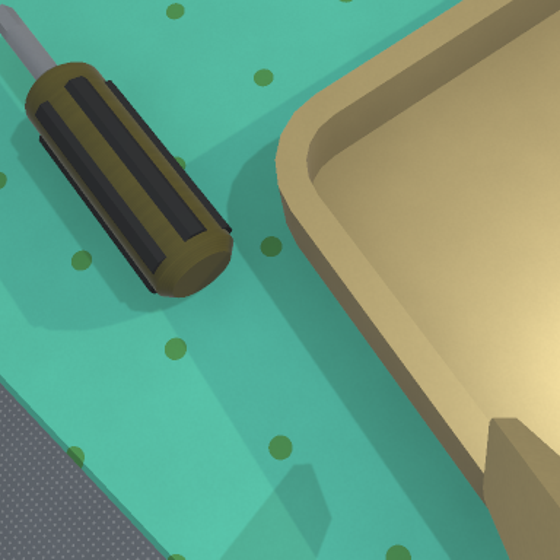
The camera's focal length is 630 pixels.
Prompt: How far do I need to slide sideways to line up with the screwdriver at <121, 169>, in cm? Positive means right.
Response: -3.1

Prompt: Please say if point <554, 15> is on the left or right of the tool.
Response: right

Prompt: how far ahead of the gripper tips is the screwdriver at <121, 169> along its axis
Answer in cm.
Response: 6.6

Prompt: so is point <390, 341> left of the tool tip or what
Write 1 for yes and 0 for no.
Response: 0

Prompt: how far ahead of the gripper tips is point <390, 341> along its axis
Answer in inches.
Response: 1.5

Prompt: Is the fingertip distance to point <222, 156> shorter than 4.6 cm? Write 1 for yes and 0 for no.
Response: 0

